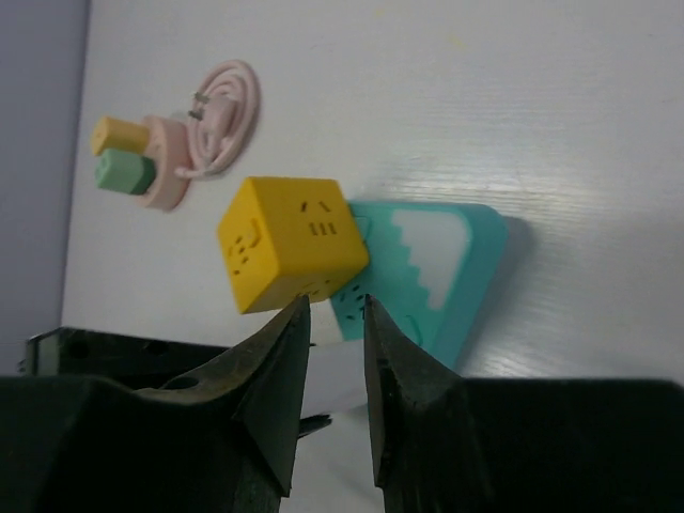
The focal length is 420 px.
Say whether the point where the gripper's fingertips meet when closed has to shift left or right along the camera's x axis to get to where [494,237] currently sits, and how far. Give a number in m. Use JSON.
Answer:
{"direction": "right", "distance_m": 0.071}

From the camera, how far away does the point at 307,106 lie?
331 millimetres

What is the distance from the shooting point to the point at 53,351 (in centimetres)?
16.5

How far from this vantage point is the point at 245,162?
0.381 meters

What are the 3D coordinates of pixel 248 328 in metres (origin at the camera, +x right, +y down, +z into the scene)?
(-0.090, 0.065, 0.370)

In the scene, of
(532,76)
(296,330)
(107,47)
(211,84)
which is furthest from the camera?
(107,47)

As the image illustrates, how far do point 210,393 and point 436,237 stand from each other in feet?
0.511

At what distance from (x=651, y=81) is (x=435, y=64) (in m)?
0.116

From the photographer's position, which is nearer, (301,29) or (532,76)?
(532,76)

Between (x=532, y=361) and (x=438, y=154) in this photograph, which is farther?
(x=438, y=154)

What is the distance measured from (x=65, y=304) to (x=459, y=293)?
2.387 feet

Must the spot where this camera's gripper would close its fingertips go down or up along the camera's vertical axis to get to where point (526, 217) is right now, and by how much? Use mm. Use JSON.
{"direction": "up", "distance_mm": 38}

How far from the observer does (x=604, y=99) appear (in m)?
0.199

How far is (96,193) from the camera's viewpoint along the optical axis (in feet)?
2.026

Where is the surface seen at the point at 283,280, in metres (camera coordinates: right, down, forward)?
(-0.034, 0.013, 0.212)

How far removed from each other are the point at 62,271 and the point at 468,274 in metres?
0.738

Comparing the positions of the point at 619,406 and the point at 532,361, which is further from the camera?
the point at 532,361

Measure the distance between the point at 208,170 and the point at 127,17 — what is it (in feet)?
1.135

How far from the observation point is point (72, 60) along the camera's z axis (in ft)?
2.174

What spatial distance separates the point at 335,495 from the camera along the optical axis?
0.299 m

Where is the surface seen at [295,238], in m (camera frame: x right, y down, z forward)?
(-0.028, -0.008, 0.215)

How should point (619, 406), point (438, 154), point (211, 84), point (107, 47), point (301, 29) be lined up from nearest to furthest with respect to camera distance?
point (619, 406), point (438, 154), point (301, 29), point (211, 84), point (107, 47)

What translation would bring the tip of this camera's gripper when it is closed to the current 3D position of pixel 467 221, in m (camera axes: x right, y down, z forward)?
(0.059, -0.033, 0.043)

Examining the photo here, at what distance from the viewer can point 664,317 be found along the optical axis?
181 mm

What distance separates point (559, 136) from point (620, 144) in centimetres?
2.8

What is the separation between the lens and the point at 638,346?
18.7 centimetres

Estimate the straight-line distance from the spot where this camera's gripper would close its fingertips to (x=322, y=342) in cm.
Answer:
16.9
